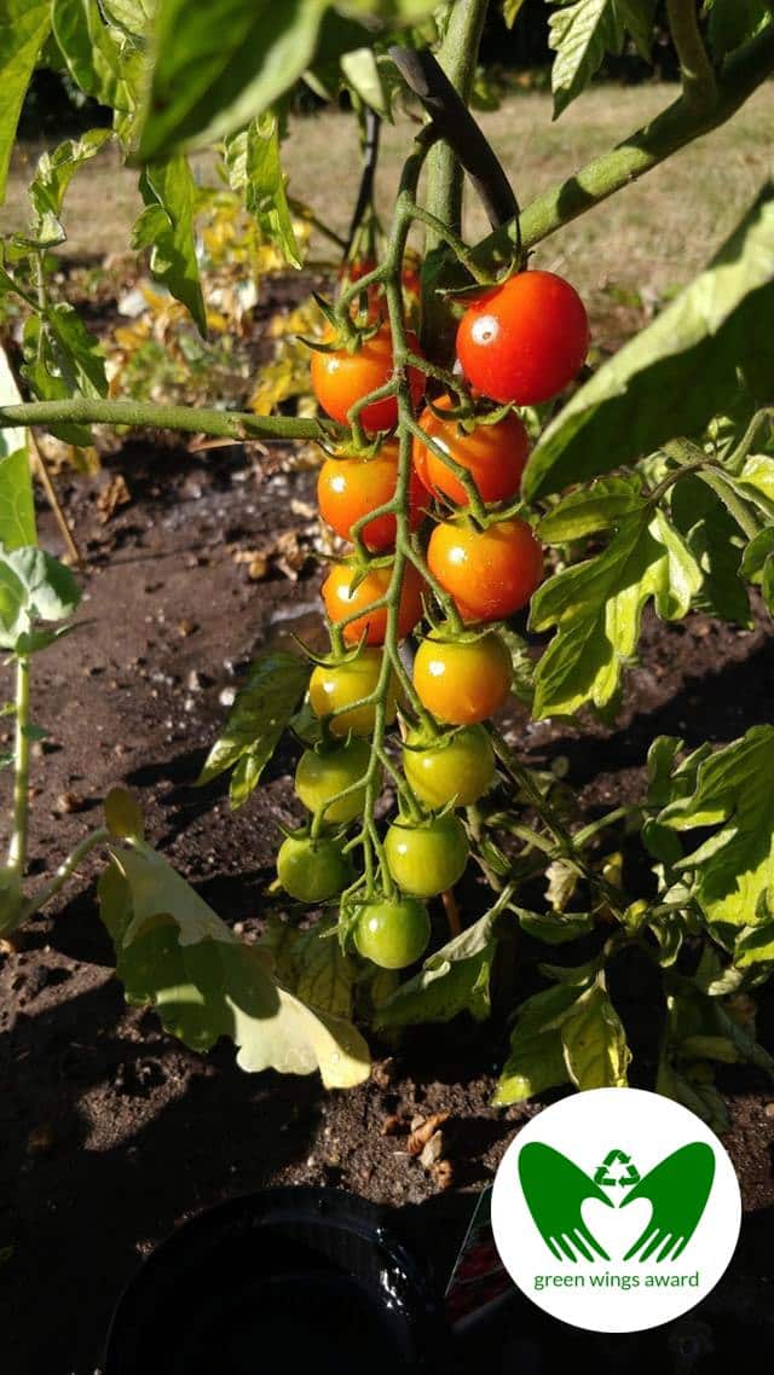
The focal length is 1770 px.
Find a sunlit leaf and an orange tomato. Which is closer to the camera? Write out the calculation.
Sunlit leaf: at (215, 976), depth ≈ 50.8 cm
Orange tomato: at (473, 456), depth ≈ 38.8 cm
Comparison: 38.8 < 50.8
Closer: orange tomato
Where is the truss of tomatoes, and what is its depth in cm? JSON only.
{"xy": [460, 563], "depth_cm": 38.9}
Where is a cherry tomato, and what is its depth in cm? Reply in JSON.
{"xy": [524, 338], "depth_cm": 36.9}
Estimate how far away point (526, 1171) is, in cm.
44.2
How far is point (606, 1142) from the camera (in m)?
0.440
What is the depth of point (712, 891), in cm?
43.6
